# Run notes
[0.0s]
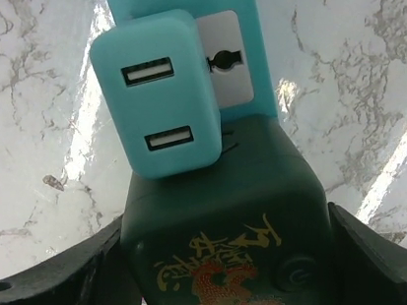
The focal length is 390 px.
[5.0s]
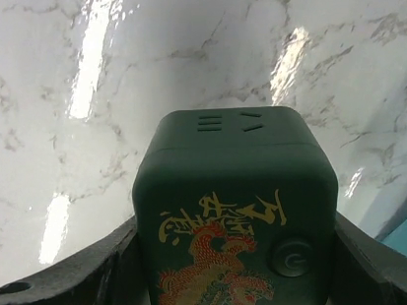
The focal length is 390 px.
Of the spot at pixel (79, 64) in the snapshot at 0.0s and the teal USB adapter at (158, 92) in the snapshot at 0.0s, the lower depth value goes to the teal USB adapter at (158, 92) in the snapshot at 0.0s.
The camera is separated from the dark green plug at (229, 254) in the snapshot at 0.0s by 10.1 centimetres.
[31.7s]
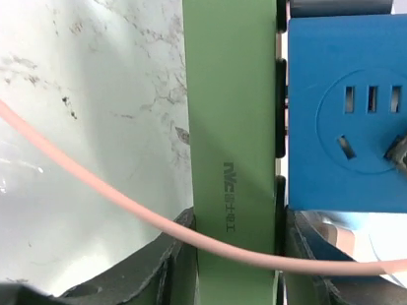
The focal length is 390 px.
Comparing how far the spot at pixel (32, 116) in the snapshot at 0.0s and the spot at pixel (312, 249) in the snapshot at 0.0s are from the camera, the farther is the spot at pixel (32, 116) in the snapshot at 0.0s.
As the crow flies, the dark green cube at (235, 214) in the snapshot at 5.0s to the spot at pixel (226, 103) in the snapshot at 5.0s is 9.0 centimetres.
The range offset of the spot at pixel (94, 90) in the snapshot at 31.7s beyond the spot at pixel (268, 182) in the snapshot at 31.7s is 2.9 centimetres.
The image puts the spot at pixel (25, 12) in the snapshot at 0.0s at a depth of 16.3 centimetres.
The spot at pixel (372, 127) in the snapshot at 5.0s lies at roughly 19.3 centimetres from the camera.
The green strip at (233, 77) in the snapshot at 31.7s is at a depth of 11.8 centimetres.
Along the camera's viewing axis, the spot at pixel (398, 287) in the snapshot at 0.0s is 7.2 centimetres out.
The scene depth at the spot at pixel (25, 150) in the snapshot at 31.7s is 13.6 centimetres.
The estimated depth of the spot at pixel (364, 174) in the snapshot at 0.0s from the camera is 19.6 centimetres.
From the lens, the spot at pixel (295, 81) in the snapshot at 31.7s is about 10.8 centimetres away.
